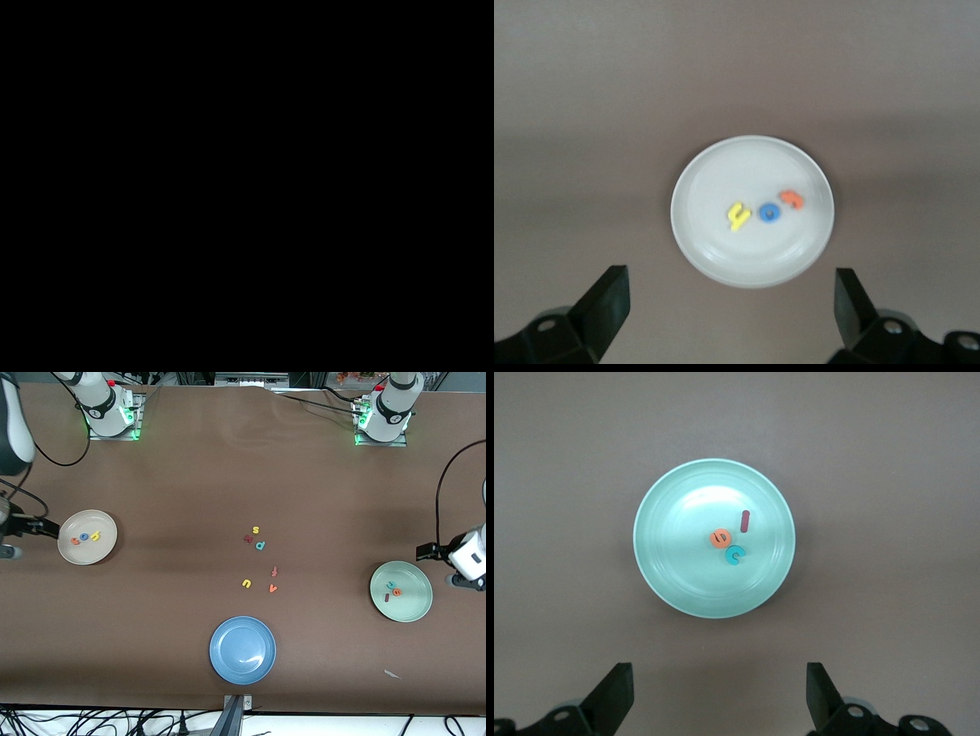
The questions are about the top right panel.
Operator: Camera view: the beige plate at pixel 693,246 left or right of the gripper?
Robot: Left
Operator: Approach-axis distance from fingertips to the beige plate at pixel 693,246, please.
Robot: 272 millimeters
